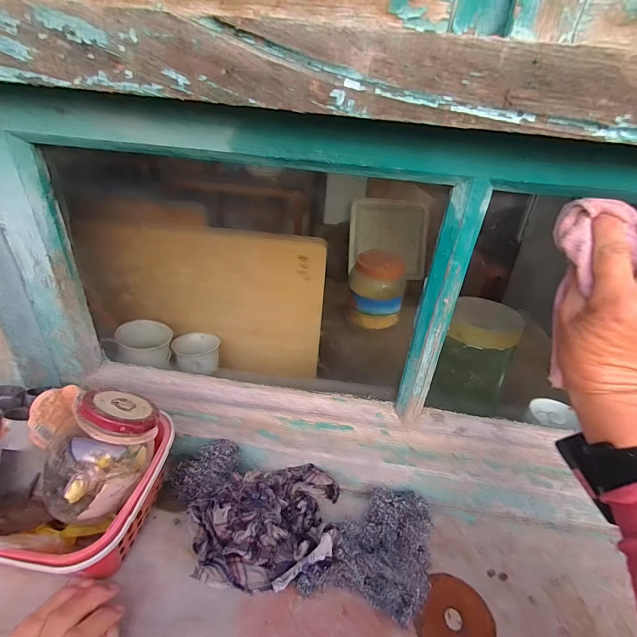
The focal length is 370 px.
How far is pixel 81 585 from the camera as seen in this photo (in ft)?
1.033

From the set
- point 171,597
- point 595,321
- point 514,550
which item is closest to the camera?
point 595,321

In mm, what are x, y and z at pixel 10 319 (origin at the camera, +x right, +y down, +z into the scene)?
(-320, 1, 387)

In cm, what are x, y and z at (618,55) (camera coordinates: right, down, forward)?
(16.7, -14.7, 20.8)

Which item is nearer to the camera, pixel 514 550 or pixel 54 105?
pixel 54 105

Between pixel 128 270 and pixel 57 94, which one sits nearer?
pixel 57 94

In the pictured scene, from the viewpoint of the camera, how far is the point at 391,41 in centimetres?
21.8

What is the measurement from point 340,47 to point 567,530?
505 mm

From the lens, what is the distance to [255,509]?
355 mm

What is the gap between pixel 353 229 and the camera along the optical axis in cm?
282.4

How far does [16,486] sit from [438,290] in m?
0.426

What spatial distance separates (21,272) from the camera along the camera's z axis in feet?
1.246

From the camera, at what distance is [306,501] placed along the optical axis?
0.405 metres

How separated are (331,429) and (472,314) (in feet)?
0.723

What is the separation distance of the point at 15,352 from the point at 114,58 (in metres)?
0.327

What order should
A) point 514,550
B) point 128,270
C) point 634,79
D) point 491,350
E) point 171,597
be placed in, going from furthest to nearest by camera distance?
point 128,270 → point 491,350 → point 514,550 → point 171,597 → point 634,79

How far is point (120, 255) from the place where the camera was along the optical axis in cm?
55.1

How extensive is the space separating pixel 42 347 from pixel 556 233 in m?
0.534

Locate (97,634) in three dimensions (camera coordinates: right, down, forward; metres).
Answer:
(-0.167, 0.239, 0.282)

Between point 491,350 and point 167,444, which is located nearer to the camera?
point 167,444

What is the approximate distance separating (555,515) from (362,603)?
0.238 m

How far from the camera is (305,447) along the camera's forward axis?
0.425 meters

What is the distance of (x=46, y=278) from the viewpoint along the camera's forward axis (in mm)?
388
